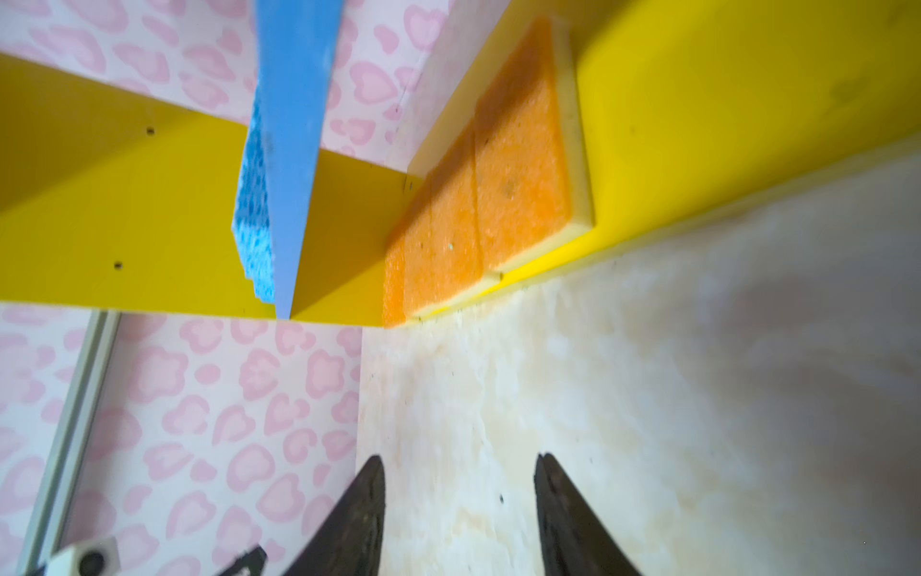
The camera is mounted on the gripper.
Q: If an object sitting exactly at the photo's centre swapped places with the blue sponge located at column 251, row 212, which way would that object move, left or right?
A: left
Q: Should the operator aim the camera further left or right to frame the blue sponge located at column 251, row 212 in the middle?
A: left
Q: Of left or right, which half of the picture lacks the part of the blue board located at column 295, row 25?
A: right
